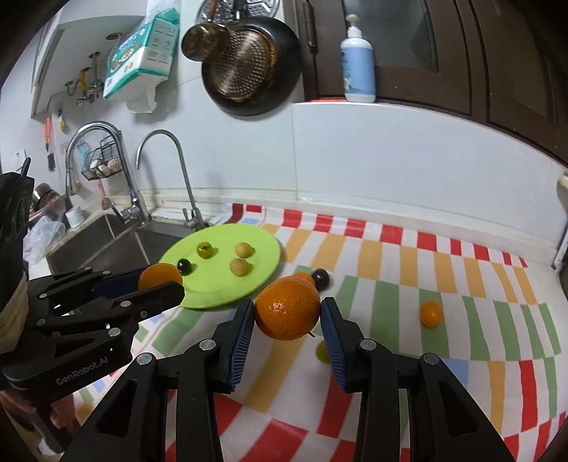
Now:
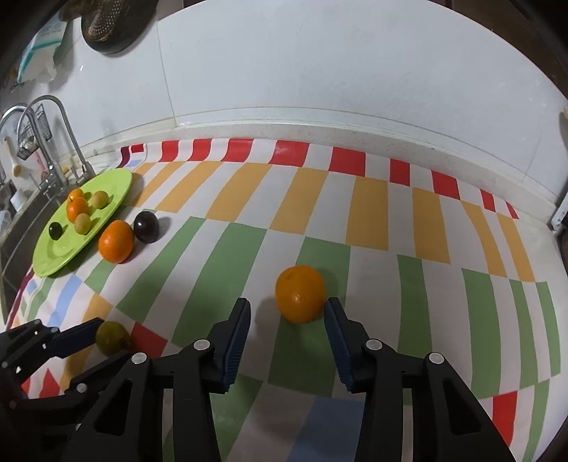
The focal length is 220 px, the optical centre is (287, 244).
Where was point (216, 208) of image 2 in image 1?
[361, 270]
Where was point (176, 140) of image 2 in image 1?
[299, 211]
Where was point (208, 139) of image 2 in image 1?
[330, 216]
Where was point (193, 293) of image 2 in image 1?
[372, 319]
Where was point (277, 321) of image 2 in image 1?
[419, 328]
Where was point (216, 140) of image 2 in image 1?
[337, 218]
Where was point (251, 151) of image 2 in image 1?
[365, 230]
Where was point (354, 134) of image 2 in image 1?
[430, 223]
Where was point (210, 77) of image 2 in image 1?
[336, 168]
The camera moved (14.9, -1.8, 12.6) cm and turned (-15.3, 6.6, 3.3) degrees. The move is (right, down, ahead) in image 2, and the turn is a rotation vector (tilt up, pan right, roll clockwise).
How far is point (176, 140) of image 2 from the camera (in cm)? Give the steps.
Same point in image 1: (299, 211)
Lens distortion: too large to triangulate
Depth by eye: about 29.9 cm
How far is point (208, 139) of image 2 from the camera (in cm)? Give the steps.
Same point in image 1: (330, 216)
Lens distortion: too large to triangulate
Depth by eye: about 28.7 cm
